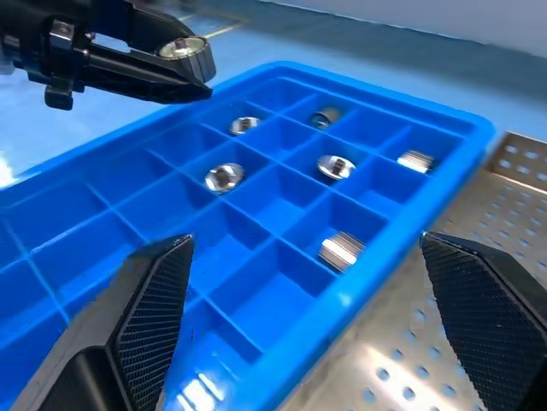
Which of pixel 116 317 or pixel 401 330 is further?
pixel 401 330

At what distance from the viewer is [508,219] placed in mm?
271

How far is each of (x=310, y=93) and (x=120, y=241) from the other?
0.743 ft

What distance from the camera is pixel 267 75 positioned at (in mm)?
360

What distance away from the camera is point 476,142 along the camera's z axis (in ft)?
0.84

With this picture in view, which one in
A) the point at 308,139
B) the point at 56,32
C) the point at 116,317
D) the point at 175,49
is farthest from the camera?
the point at 308,139

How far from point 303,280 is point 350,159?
11.9 cm

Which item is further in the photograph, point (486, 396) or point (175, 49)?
point (175, 49)

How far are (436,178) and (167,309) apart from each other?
20.7cm

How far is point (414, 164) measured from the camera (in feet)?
0.91

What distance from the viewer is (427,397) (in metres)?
0.18

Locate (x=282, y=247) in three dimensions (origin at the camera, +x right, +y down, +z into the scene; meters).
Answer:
(0.009, 0.027, 0.215)

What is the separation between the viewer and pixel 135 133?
276 millimetres

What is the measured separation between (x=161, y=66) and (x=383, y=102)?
0.638ft

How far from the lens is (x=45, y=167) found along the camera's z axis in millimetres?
238

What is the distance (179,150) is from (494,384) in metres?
0.29

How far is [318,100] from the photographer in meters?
0.34

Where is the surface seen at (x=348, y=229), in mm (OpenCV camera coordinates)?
(58, 18, 246)

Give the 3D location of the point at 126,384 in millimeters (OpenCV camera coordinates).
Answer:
(-26, 33, 62)

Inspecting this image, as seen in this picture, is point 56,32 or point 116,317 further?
point 56,32

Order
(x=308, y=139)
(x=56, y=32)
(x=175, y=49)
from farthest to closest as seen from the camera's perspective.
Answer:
(x=308, y=139)
(x=175, y=49)
(x=56, y=32)

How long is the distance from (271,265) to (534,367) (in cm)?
16.8

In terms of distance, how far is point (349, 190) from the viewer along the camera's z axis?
266mm
